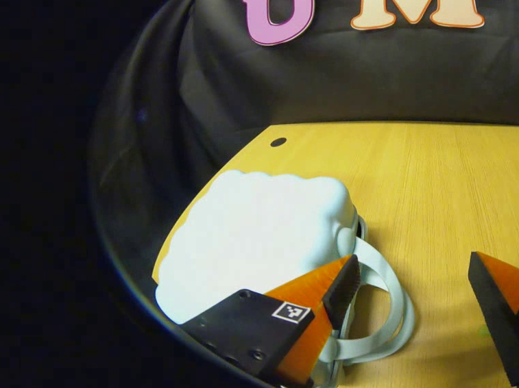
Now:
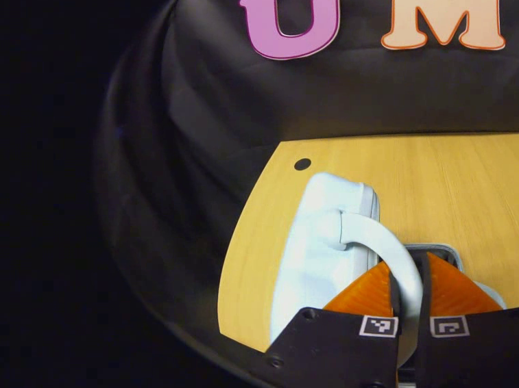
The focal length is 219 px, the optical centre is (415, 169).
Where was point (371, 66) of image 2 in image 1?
[345, 47]
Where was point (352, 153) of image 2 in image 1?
[323, 135]
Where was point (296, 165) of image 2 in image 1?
[272, 143]
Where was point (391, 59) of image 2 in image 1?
[363, 40]
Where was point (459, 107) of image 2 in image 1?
[438, 90]
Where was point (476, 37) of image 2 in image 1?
[449, 16]
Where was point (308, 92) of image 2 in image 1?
[291, 75]
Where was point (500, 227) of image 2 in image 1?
[455, 220]
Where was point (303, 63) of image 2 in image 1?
[287, 48]
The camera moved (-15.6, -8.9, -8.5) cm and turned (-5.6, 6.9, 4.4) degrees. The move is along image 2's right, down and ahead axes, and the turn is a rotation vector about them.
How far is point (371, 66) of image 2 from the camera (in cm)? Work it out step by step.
Match in image 1: (345, 47)
Lens distortion: too large to triangulate
Estimated depth ≈ 50.1 cm
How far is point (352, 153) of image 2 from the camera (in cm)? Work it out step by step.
Match in image 1: (323, 135)
Lens distortion: too large to triangulate
Estimated depth ≈ 61.8 cm
